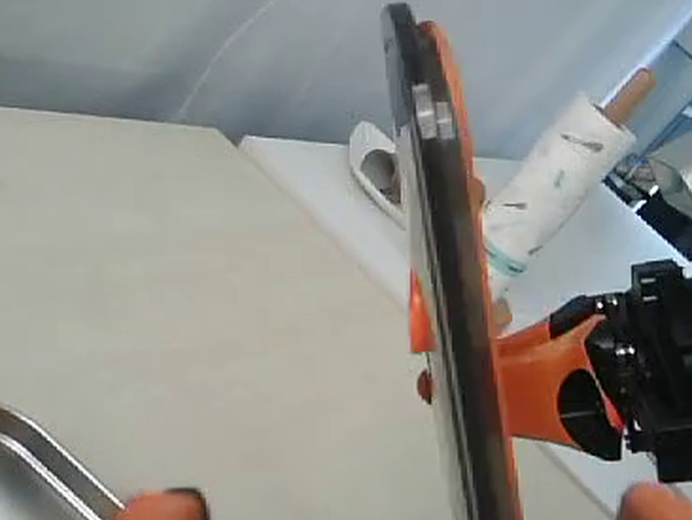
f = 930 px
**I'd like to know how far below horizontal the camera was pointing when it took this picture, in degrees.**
Around 22 deg

